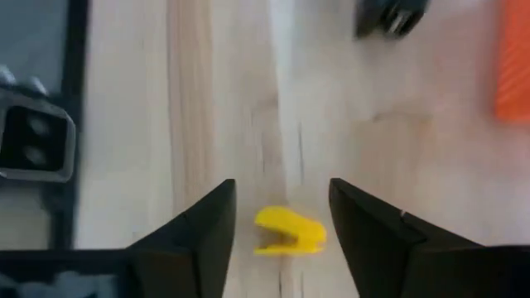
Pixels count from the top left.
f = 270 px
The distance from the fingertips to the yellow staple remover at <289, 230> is 4 centimeters.
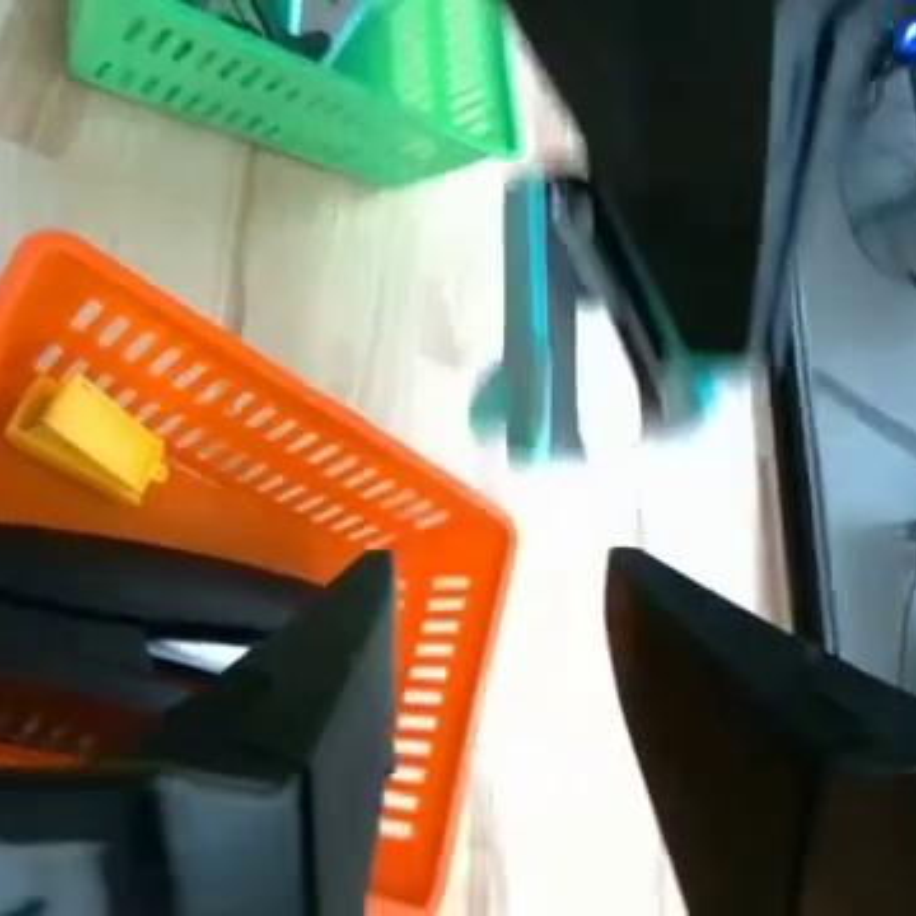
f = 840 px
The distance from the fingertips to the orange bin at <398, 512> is 14 centimeters.
